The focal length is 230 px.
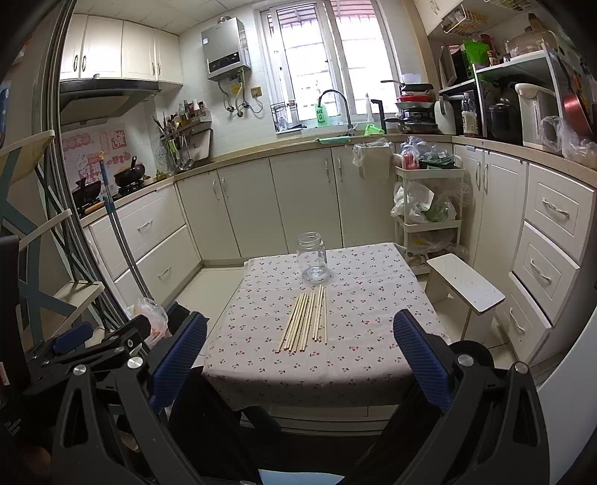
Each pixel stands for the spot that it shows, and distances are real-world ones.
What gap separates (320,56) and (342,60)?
197 mm

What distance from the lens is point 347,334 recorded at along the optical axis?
458 millimetres

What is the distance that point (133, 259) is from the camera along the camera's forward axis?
840 millimetres

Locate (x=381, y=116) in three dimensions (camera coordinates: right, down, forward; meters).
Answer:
(0.590, -0.976, 1.405)

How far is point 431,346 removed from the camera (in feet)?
0.273

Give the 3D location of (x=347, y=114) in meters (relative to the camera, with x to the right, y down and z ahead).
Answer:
(0.348, -0.995, 1.453)

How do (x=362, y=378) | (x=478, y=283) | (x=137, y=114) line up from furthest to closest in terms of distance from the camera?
(x=137, y=114), (x=478, y=283), (x=362, y=378)

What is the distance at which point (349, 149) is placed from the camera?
1182mm

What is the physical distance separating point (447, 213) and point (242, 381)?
112.7 centimetres

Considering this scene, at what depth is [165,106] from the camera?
1.642 meters

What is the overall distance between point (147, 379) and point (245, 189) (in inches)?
57.20

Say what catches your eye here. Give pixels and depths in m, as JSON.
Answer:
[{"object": "chopsticks", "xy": [308, 321], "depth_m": 0.514}, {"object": "jar", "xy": [312, 257], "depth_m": 0.650}]

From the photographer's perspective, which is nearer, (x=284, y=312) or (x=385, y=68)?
(x=284, y=312)

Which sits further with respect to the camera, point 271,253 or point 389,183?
point 271,253

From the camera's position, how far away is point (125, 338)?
11.1cm

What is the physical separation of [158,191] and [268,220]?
0.796 metres

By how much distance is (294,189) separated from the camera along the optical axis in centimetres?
136.3

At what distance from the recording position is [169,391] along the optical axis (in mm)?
71
